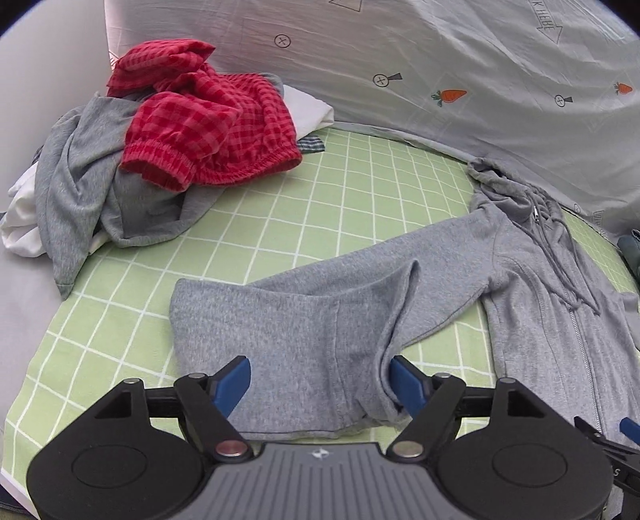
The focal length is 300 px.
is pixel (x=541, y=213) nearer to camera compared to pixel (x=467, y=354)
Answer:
No.
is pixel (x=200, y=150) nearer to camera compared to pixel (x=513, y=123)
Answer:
Yes.
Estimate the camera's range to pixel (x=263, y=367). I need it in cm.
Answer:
19.0
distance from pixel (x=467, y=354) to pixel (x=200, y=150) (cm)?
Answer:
28.5
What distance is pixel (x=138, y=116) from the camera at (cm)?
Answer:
18.8
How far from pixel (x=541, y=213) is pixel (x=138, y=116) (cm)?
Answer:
65.4
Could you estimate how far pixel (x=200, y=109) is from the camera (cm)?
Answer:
19.4
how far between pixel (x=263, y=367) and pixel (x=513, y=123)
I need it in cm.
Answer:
65.4
